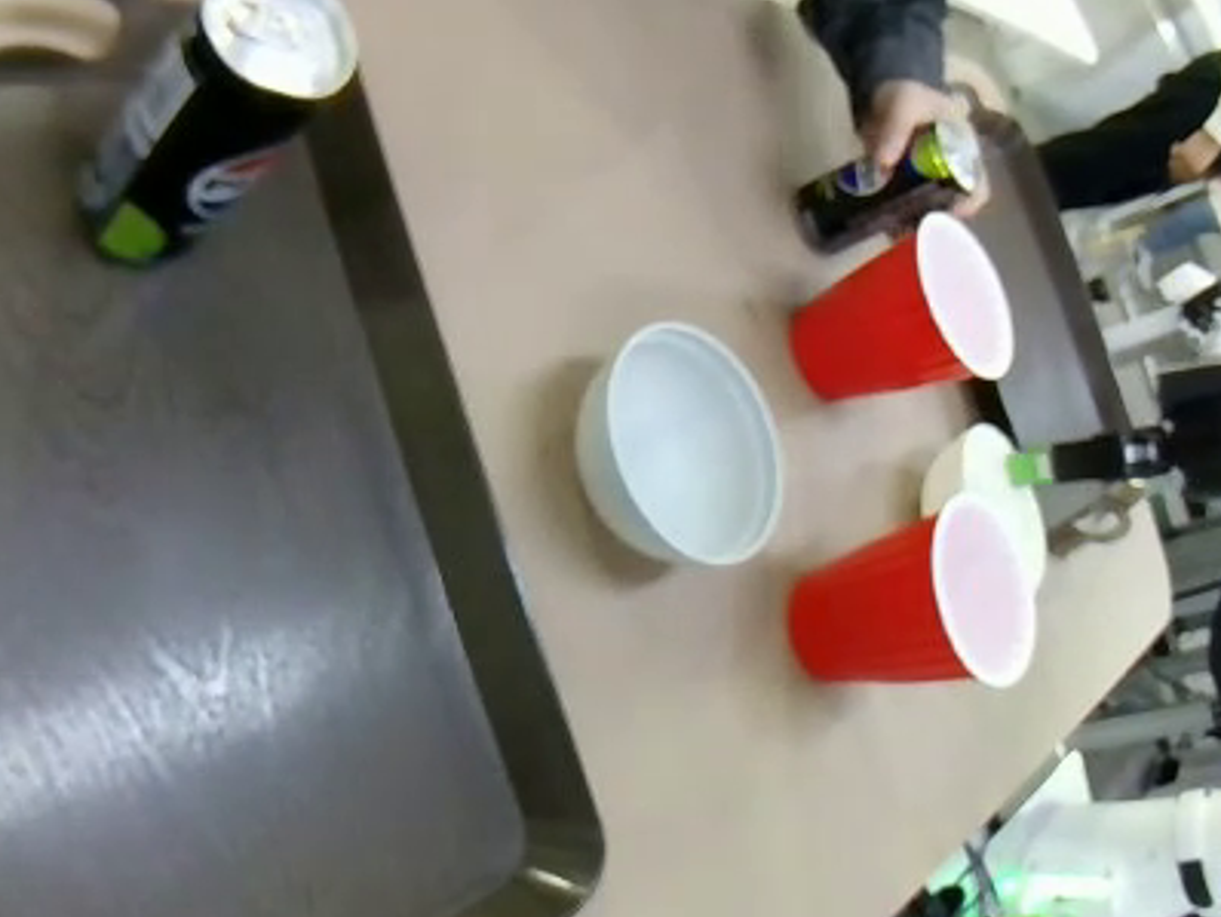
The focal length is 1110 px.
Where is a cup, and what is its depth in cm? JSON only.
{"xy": [918, 314], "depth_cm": 56.7}
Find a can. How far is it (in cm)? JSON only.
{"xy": [216, 111], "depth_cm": 30.6}
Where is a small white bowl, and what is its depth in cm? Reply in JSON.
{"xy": [673, 437], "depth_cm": 55.6}
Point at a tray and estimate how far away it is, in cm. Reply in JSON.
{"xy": [139, 673], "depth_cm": 36.1}
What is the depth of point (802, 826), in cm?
58.5
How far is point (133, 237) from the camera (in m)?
0.364
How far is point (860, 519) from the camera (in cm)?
68.1
